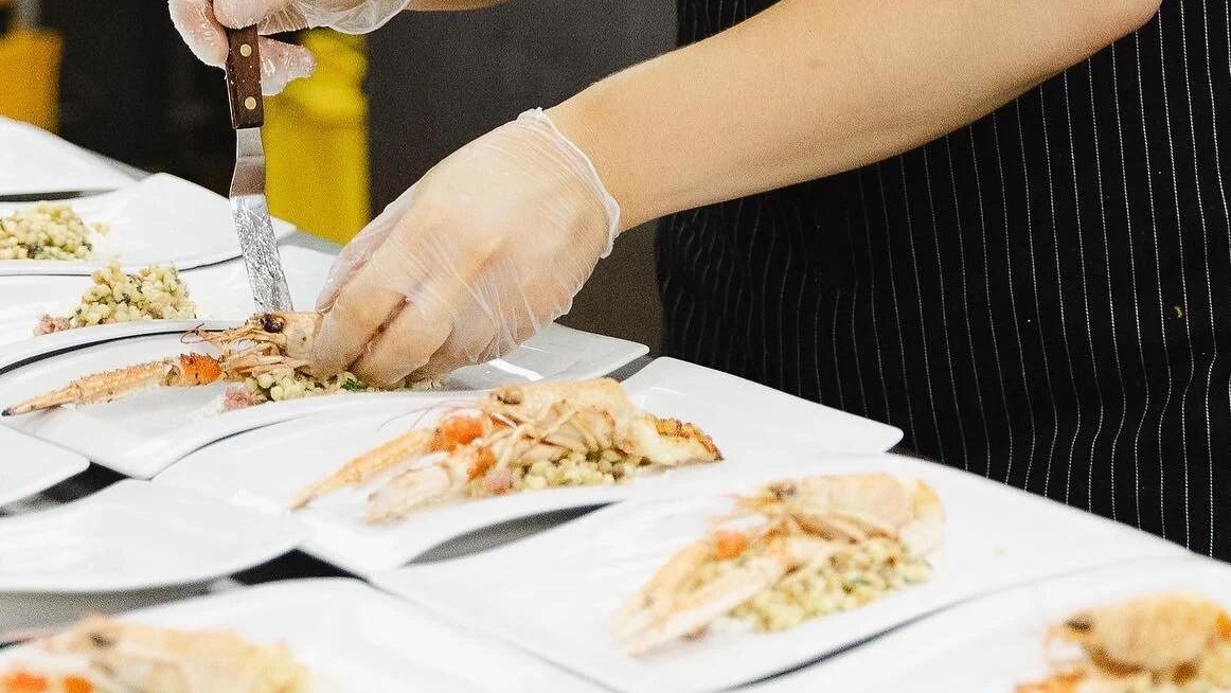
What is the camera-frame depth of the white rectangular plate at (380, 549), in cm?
178.8
